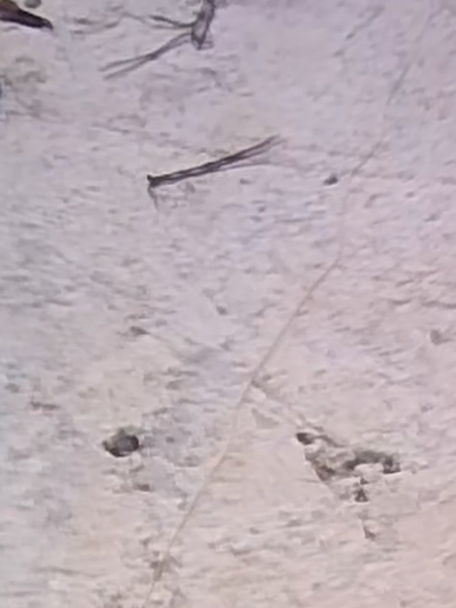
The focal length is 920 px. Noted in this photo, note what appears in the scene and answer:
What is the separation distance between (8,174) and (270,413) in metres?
0.31

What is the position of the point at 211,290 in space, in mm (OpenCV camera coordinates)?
(-11, -8, 642)

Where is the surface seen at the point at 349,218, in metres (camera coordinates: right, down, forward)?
(0.089, -0.061, 0.676)

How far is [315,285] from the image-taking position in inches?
25.11

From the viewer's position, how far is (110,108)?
774 millimetres

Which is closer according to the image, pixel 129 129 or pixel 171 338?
pixel 171 338

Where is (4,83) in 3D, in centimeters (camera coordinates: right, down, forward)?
(-18.7, -18.2, 80.0)

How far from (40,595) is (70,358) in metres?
0.17

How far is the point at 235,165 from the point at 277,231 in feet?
0.24

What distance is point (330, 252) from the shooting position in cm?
65.6

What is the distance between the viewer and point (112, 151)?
741 mm

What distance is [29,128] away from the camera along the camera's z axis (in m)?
0.77

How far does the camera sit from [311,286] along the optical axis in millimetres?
637

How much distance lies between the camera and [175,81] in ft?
2.59

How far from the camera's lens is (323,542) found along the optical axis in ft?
1.69

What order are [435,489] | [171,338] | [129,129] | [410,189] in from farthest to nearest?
1. [129,129]
2. [410,189]
3. [171,338]
4. [435,489]

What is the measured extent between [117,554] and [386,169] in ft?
1.17

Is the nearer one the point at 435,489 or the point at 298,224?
the point at 435,489

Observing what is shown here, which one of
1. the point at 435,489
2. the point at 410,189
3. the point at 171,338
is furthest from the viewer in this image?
the point at 410,189

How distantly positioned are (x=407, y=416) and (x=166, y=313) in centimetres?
18.1

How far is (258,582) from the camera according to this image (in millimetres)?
505

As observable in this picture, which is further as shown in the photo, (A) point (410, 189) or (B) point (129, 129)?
(B) point (129, 129)

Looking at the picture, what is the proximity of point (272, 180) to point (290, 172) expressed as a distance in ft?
0.06
